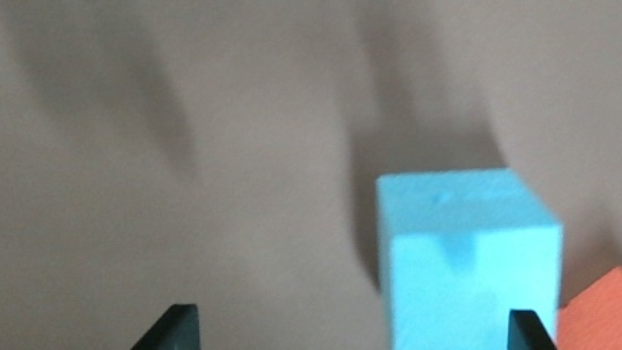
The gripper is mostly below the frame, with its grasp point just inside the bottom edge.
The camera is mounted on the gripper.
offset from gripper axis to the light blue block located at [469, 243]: Right by 38 mm, then up by 26 mm.
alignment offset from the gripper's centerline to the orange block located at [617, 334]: Right by 108 mm, then down by 27 mm.
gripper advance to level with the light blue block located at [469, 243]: 13 mm.
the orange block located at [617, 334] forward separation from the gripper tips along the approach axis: 57 mm.
